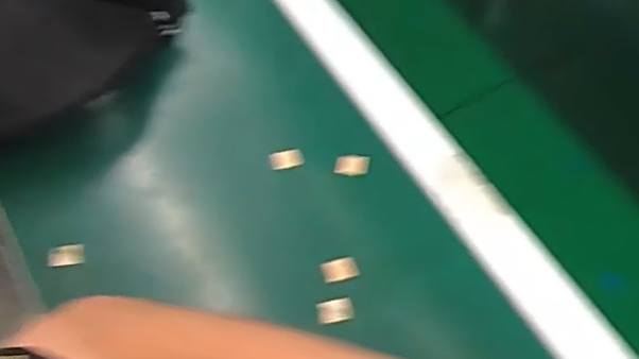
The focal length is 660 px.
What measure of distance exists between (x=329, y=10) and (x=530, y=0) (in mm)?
500

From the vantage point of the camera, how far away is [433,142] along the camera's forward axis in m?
0.556

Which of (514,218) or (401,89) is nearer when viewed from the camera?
(514,218)

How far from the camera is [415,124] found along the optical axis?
22.14 inches

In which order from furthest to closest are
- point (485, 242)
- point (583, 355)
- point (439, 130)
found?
1. point (439, 130)
2. point (485, 242)
3. point (583, 355)

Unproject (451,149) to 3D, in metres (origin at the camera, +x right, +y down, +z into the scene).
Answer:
(0.111, -0.025, 0.555)

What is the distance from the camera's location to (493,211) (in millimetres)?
526

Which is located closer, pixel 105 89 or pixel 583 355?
pixel 583 355

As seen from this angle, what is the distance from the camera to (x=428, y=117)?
1.873ft

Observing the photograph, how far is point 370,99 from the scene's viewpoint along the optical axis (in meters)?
0.566

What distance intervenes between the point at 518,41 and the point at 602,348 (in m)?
0.668

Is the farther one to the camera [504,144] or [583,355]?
[504,144]

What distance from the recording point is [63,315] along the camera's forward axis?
392mm

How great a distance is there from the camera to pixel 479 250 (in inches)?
20.02

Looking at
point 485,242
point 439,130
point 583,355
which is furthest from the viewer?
point 439,130

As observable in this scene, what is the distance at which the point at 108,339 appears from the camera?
354 millimetres

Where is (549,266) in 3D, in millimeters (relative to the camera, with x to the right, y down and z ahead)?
(174, 66, 503)

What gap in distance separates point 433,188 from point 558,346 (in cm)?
15.0

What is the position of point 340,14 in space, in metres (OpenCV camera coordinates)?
(0.019, -0.155, 0.621)

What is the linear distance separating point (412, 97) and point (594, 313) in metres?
0.228

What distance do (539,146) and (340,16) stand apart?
0.216 m

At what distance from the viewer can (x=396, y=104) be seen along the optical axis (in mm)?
570

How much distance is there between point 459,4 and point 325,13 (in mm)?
621
